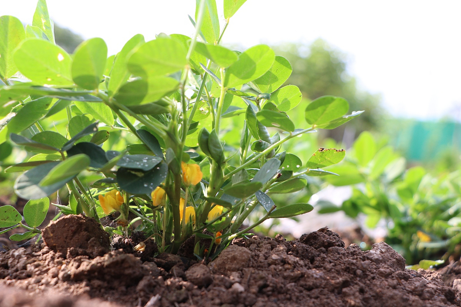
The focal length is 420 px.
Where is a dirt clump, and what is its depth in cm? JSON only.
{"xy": [76, 236], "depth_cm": 33.8}
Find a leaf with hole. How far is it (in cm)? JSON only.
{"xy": [44, 62], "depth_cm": 28.7}
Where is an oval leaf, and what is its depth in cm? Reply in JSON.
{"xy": [291, 210], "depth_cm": 36.2}
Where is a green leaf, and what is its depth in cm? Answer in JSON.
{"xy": [145, 90], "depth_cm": 28.4}
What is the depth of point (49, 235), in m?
0.340
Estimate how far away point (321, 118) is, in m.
0.326
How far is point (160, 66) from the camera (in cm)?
27.7
